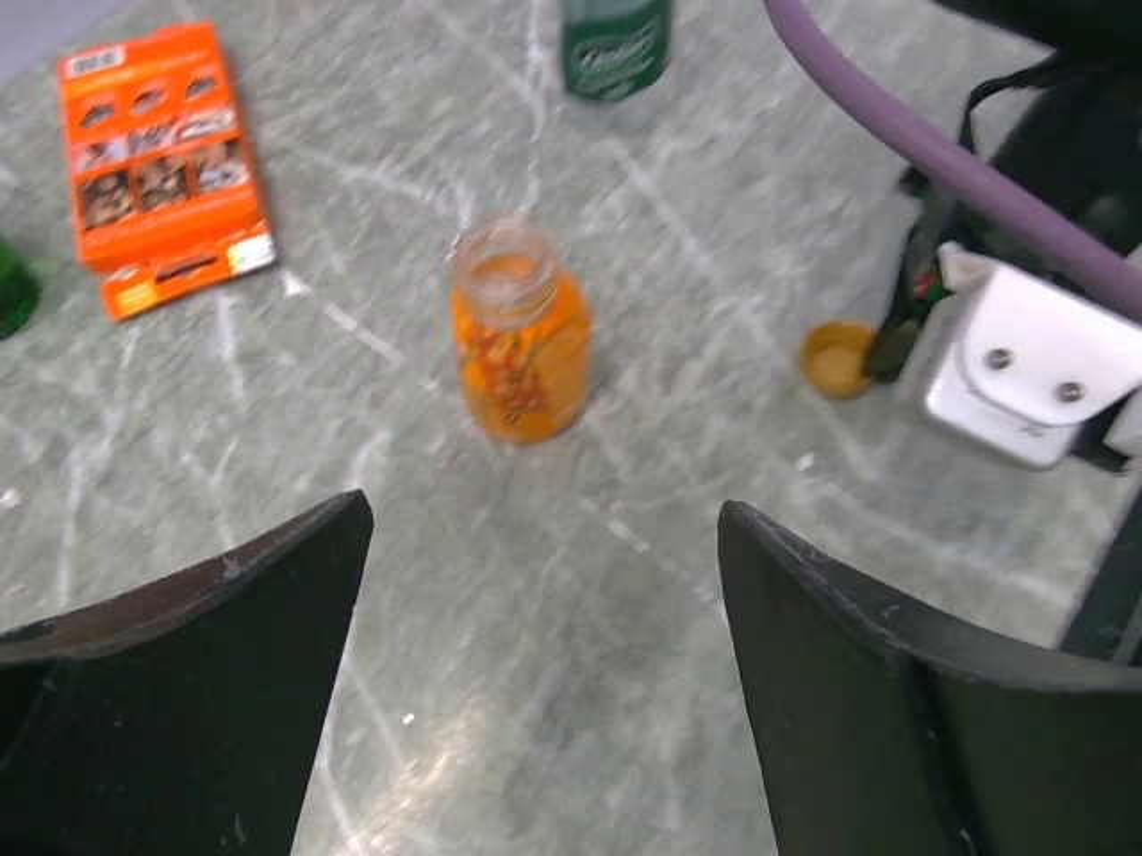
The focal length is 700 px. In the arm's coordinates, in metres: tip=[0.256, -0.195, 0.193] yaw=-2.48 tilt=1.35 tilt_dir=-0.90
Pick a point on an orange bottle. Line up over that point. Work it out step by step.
Orange bottle: pixel (521, 312)
Where the gripper would land: (569, 654)
Gap right in the picture ~ -0.017 m
Gap up in the picture ~ 0.110 m
Picture right, in the arm's axes = (cos(yaw), sin(yaw)) = (cos(-2.48), sin(-2.48)) = (-0.789, -0.614)
Picture up, in the arm's axes = (-sin(yaw), cos(yaw)) = (0.614, -0.789)
Move = gap right * picture right + gap up * picture up = -0.017 * (-0.789, -0.614) + 0.110 * (0.614, -0.789) = (0.081, -0.076) m
Goal = tip + move = (0.256, -0.195) + (0.081, -0.076) = (0.337, -0.271) m
Distance to move = sqrt(0.081**2 + (-0.076)**2) = 0.111 m
Lined up before the move (within 0.02 m)? 0.111 >= 0.02, so no
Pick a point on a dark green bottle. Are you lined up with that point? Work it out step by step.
Dark green bottle: pixel (616, 40)
Where the gripper would land: (569, 654)
Gap right in the picture ~ 0.023 m
Gap up in the picture ~ 0.304 m
Picture right, in the arm's axes = (cos(yaw), sin(yaw)) = (cos(-2.48), sin(-2.48)) = (-0.789, -0.614)
Picture up, in the arm's axes = (-sin(yaw), cos(yaw)) = (0.614, -0.789)
Move = gap right * picture right + gap up * picture up = 0.023 * (-0.789, -0.614) + 0.304 * (0.614, -0.789) = (0.169, -0.254) m
Goal = tip + move = (0.256, -0.195) + (0.169, -0.254) = (0.425, -0.449) m
Distance to move = sqrt(0.169**2 + (-0.254)**2) = 0.305 m
Lined up (within 0.02 m)? 0.305 >= 0.02, so no
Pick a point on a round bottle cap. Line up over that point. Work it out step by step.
Round bottle cap: pixel (834, 348)
Where the gripper would land: (569, 654)
Gap right in the picture ~ 0.135 m
Gap up in the picture ~ 0.152 m
Picture right, in the arm's axes = (cos(yaw), sin(yaw)) = (cos(-2.48), sin(-2.48)) = (-0.789, -0.614)
Picture up, in the arm's axes = (-sin(yaw), cos(yaw)) = (0.614, -0.789)
Move = gap right * picture right + gap up * picture up = 0.135 * (-0.789, -0.614) + 0.152 * (0.614, -0.789) = (-0.013, -0.203) m
Goal = tip + move = (0.256, -0.195) + (-0.013, -0.203) = (0.243, -0.398) m
Distance to move = sqrt((-0.013)**2 + (-0.203)**2) = 0.203 m
Lined up before the move (within 0.02 m)? 0.203 >= 0.02, so no
